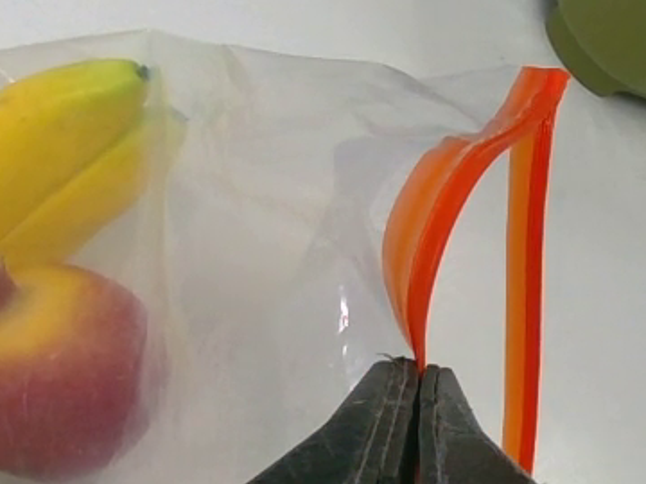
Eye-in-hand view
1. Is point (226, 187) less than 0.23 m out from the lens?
No
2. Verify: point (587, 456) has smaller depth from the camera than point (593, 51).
Yes
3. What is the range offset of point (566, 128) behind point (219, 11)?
0.066 m
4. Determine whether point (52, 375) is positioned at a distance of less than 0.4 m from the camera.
Yes
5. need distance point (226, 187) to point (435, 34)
0.181 m
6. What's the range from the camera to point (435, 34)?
0.488 m
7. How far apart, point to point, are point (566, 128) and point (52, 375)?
0.363 m
